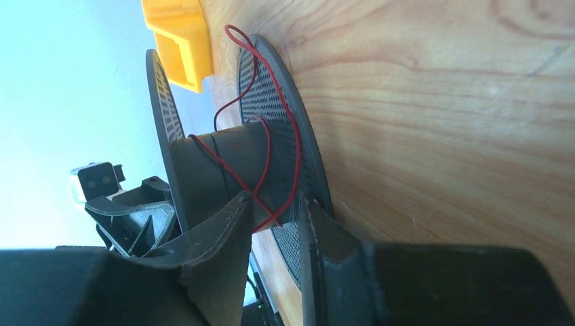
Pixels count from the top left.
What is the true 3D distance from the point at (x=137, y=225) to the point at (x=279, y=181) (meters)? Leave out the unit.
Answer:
0.200
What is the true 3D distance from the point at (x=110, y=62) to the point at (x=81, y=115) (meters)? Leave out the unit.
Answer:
0.134
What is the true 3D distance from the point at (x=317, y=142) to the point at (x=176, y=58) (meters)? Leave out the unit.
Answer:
0.448
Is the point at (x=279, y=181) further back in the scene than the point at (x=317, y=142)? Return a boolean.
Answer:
True
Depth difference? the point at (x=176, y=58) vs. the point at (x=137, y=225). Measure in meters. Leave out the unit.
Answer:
0.197
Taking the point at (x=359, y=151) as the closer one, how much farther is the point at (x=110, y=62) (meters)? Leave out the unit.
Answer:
0.531
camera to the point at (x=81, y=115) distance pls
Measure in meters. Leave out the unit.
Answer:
0.639
